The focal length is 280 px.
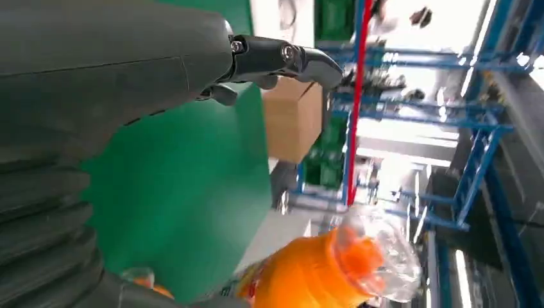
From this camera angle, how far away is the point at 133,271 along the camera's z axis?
1.335 feet

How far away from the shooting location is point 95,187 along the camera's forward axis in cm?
34.0

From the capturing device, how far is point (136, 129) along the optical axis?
391 millimetres

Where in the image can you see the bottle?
(347, 270)
